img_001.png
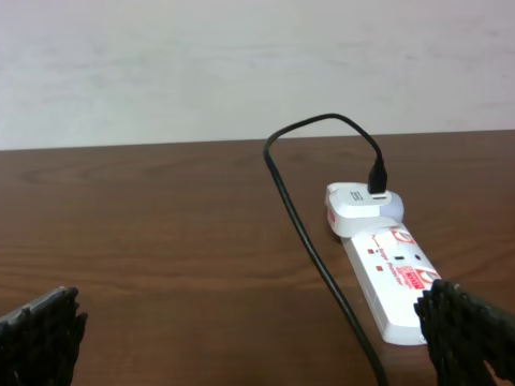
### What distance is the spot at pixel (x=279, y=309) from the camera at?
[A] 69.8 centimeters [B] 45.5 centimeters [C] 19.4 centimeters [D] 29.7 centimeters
D

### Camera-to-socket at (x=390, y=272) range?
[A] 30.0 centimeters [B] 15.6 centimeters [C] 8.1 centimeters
A

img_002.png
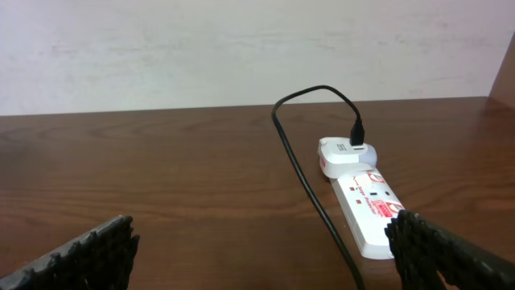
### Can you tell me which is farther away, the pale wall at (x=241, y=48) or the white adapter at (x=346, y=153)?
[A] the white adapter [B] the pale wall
B

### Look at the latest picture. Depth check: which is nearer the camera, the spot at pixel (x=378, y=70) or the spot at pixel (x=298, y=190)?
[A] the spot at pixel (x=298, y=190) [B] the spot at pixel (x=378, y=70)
A

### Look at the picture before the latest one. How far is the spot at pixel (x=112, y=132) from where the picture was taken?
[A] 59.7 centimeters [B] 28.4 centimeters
A

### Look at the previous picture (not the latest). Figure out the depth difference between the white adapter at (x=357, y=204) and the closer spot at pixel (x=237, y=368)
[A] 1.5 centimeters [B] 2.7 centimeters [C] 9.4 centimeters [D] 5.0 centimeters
C

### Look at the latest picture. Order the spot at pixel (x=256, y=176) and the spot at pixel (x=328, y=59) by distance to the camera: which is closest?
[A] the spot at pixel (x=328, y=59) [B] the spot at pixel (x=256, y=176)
B

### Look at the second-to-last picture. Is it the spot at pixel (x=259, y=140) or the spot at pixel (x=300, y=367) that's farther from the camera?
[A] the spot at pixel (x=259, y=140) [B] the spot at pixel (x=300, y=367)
A

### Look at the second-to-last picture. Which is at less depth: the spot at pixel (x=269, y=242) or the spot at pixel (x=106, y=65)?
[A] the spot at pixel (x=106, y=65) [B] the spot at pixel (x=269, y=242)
B

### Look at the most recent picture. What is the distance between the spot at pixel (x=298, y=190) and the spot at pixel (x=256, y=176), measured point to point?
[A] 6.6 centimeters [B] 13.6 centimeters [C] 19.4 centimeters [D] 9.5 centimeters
A

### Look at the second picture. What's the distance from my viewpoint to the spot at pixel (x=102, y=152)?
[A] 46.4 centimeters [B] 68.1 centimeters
A

